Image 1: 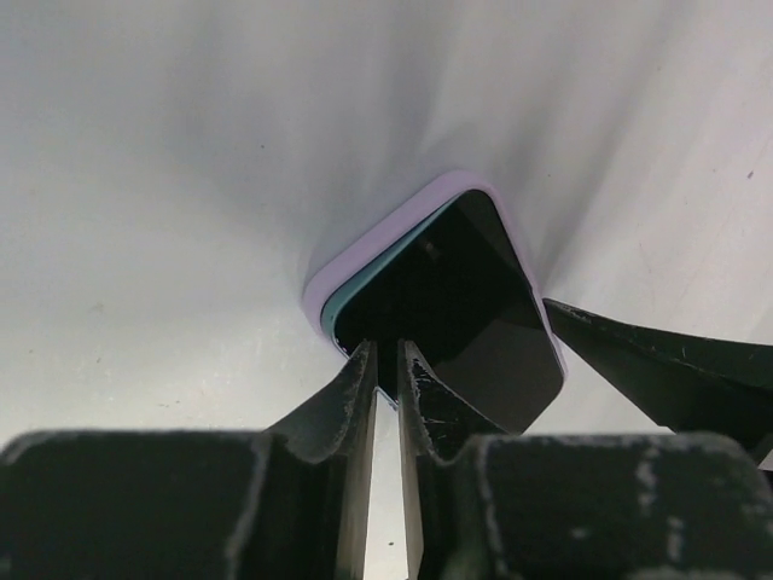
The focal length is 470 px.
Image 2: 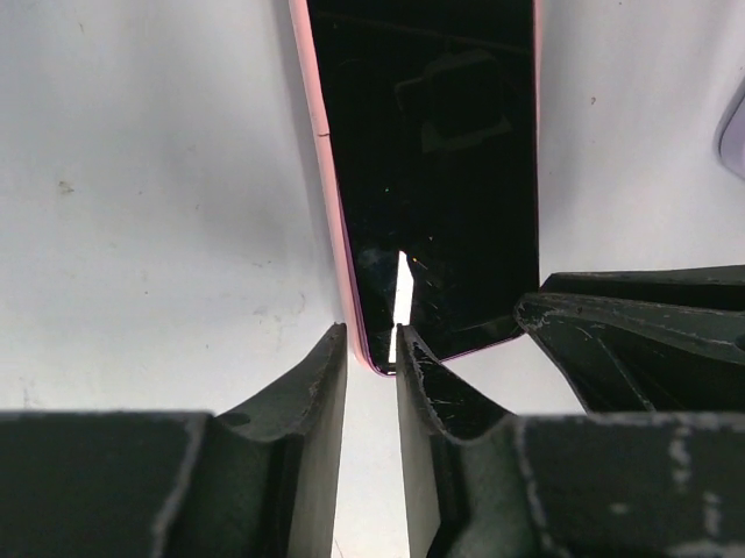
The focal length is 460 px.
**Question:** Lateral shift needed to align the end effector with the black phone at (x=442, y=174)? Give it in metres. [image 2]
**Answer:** Right 0.024 m.

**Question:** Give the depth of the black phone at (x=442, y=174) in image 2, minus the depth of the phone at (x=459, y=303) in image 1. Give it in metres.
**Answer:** -0.029 m.

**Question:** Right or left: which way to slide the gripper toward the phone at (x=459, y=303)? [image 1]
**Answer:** Right.

